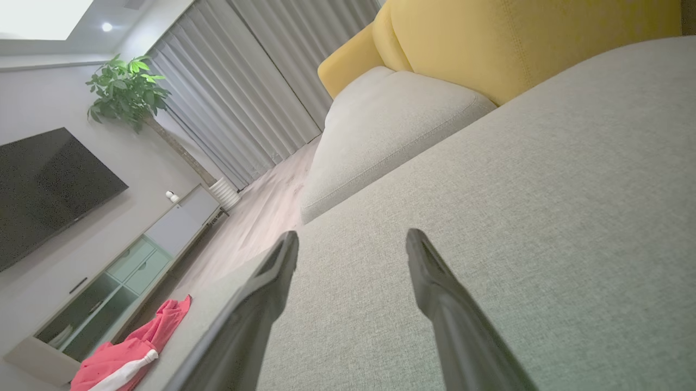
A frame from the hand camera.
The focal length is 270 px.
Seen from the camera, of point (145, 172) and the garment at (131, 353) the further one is point (145, 172).
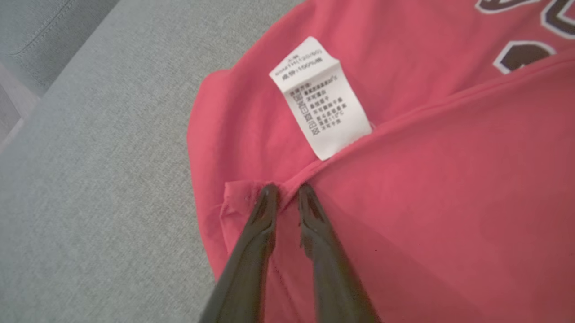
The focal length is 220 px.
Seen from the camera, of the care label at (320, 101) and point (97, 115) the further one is point (97, 115).
